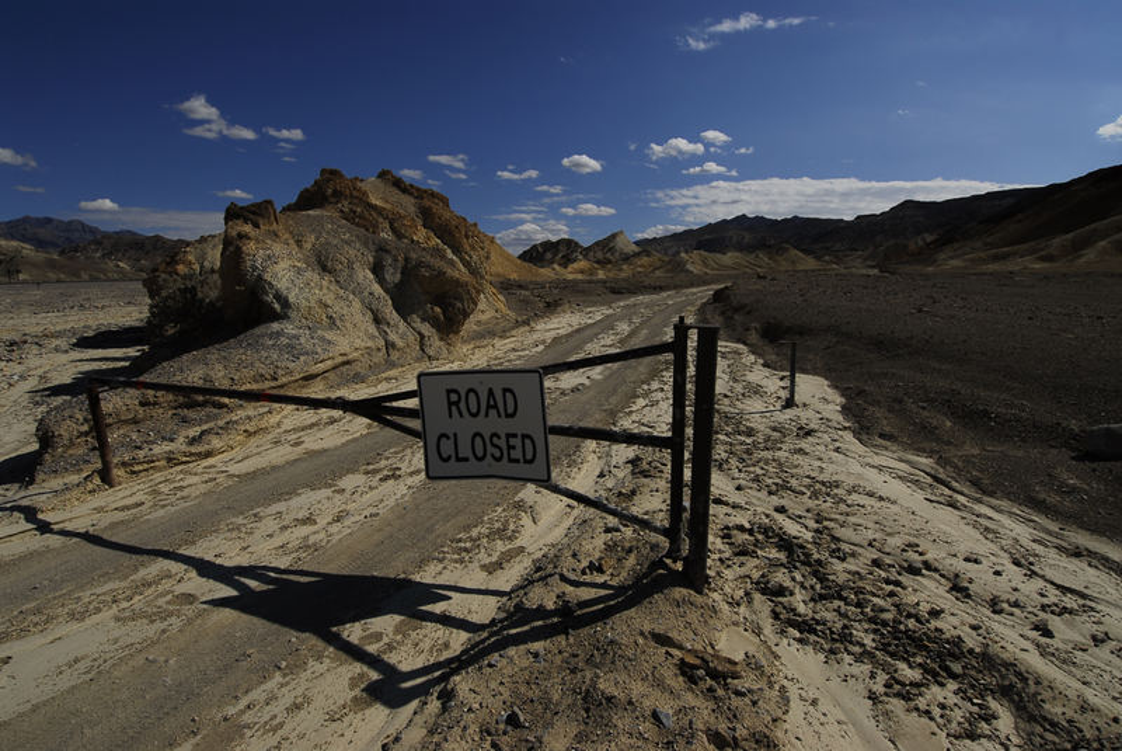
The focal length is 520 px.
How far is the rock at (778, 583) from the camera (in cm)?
354.3
